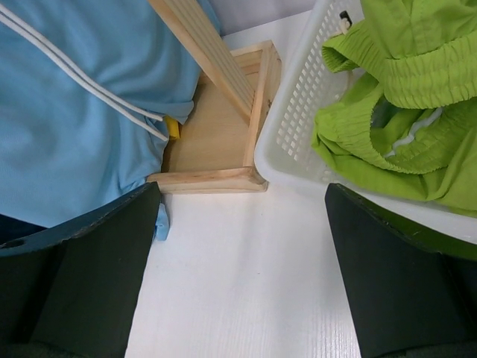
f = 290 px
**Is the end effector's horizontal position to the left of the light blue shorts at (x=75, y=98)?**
no

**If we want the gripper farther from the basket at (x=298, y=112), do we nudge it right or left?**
left

